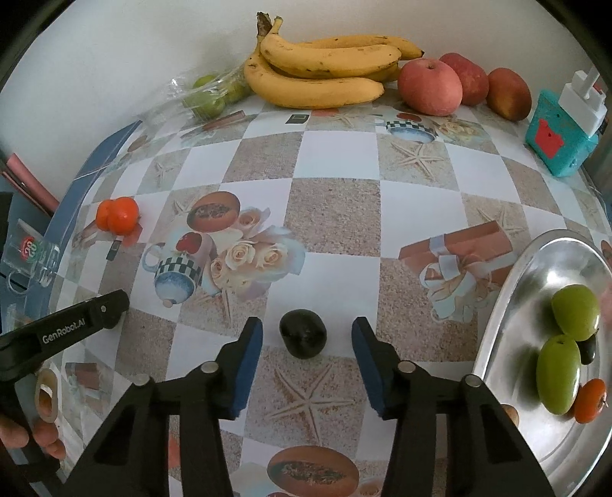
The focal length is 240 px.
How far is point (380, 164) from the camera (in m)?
0.166
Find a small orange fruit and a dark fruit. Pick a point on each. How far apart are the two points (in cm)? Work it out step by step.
Small orange fruit: pixel (124, 213), depth: about 17.4 cm
Dark fruit: pixel (302, 328), depth: about 11.0 cm
Difference across the image: about 19.1 cm
Depth difference = 17.4 - 11.0 = 6.4 cm
Distance = sqrt(difference across the image^2 + depth difference^2) = sqrt(19.1^2 + 6.4^2) = 20.1 cm
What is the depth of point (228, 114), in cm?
25.1
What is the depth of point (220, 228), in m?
0.170
